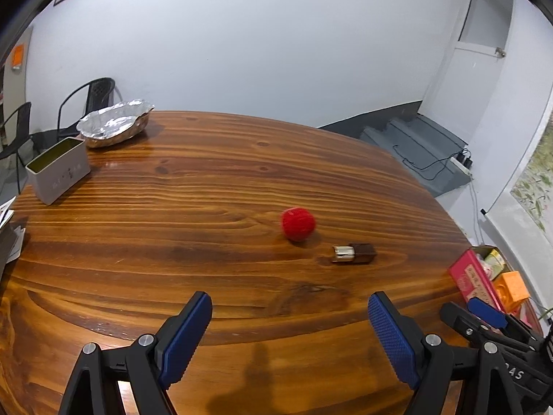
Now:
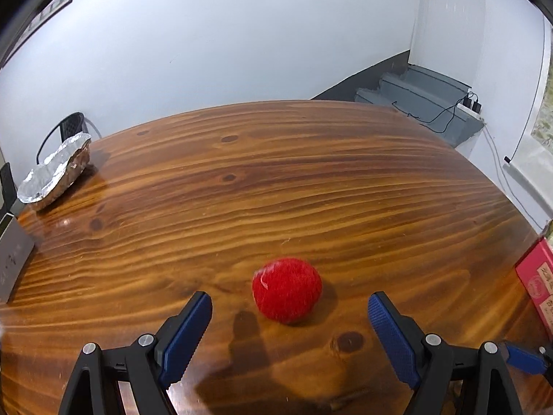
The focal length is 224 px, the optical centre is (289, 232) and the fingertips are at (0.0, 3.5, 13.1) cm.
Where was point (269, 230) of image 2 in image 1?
[288, 201]
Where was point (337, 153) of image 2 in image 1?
[335, 172]
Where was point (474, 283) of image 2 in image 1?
[409, 262]
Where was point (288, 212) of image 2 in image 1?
[299, 195]
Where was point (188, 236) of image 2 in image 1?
[237, 192]
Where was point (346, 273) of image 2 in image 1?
[327, 231]
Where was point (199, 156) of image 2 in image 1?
[240, 149]
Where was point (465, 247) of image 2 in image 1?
[408, 243]
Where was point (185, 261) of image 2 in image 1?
[235, 204]
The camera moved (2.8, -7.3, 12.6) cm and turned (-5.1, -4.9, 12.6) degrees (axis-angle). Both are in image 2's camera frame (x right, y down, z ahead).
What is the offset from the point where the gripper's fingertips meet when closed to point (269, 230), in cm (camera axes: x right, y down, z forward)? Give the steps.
Match in image 1: (288, 201)
Lens distortion: small
Without the rotation = (288, 201) rotated by (5.1, 4.9, -12.6) degrees = (298, 179)
Parallax in y = 179 - 230 = -51 px
Pixels from centre = 179 - 232 = -53 px
Depth = (focal length * move down - pixels from centre * move ahead) / parallax = (224 * (-7.3) - (-53) * 12.6) / (-51) = (-1635.2 - (-667.8)) / (-51) = -967.4 / (-51) = 19.0 cm
Right of the camera = (x - centre x) * depth / focal length = (269 - 289) * 19.0 / 224 = -1.7 cm
Down from the camera = (y - centre y) * depth / focal length = (230 - 232) * 19.0 / 224 = -0.2 cm
From the fingertips = (right, down, depth) - fingertips = (-1.7, -0.2, 19.0) - (0.0, 3.5, 13.1) = (-1.7, -3.7, 5.9) cm
Would closing now pinch that exact spot? no
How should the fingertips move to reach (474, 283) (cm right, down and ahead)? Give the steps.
Match in image 1: (409, 262)
Lens distortion: too large to triangulate
Estimated depth ~ 15.9 cm
Right of the camera ~ 17.9 cm
Down from the camera ~ 4.9 cm
From the fingertips = (right, down, depth) - fingertips = (17.9, 4.9, 15.9) - (0.0, 3.5, 13.1) = (17.9, 1.4, 2.8) cm
Would closing now pinch that exact spot? no
